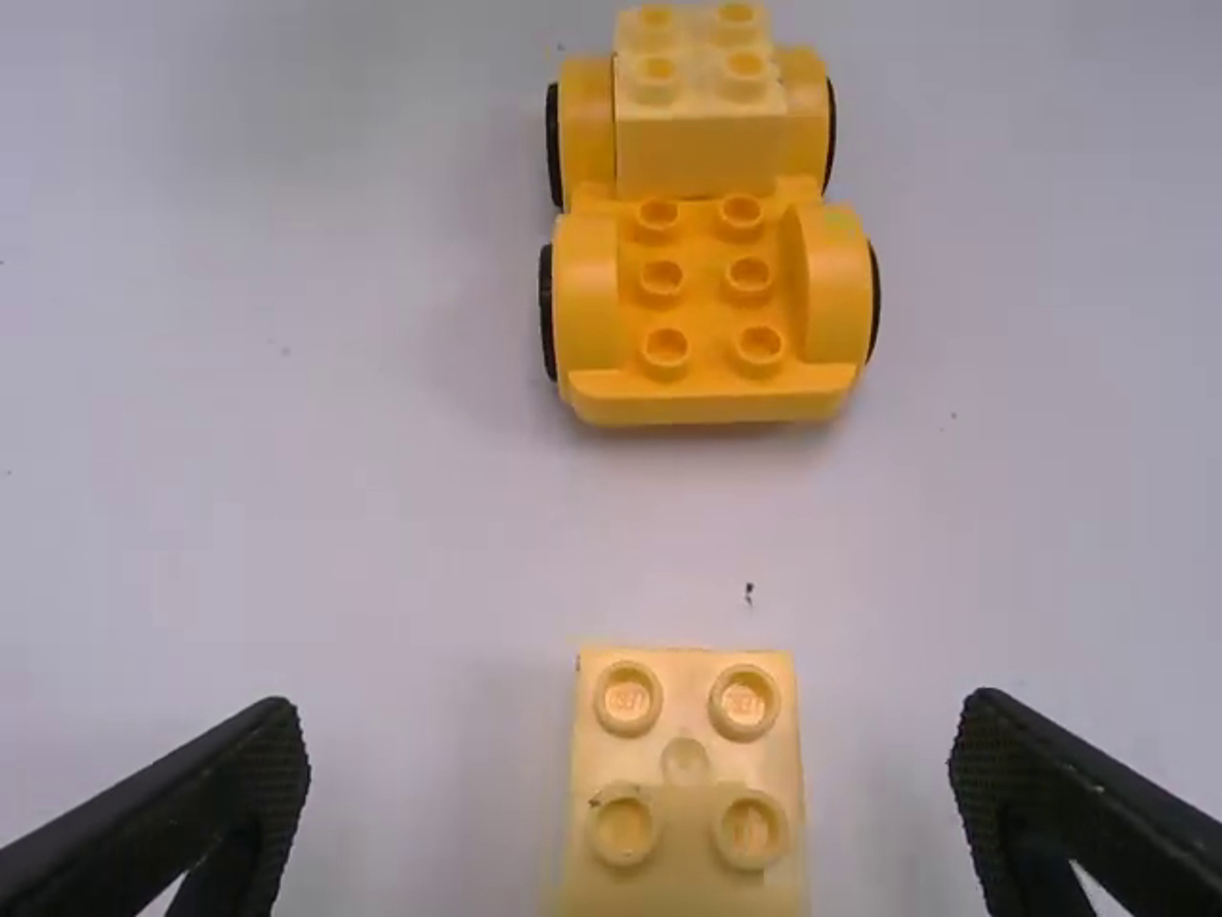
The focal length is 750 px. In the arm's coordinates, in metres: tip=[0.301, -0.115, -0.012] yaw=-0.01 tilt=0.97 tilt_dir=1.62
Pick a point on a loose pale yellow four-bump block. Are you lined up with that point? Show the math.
Loose pale yellow four-bump block: at (686, 812)
Where the gripper would land if lowered vertically: (636, 747)
Gap right in the image ≈ 0.007 m
Gap up in the image ≈ -0.008 m
Image right, in the arm's axes = (cos(yaw), sin(yaw)) = (cos(-0.01), sin(-0.01)) = (1.000, -0.010)
Image up, in the arm's axes = (-sin(yaw), cos(yaw)) = (0.010, 1.000)
Move = gap right × image right + gap up × image up = 0.007 × (1.000, -0.010) + (-0.008) × (0.010, 1.000) = (0.007, -0.008) m
New position = tip + move = (0.301, -0.115) + (0.007, -0.008) = (0.308, -0.123) m
Distance to move = √(0.007² + (-0.008)²) = 0.011 m
Lined up (within 0.02 m)? 0.011 < 0.02, so yes
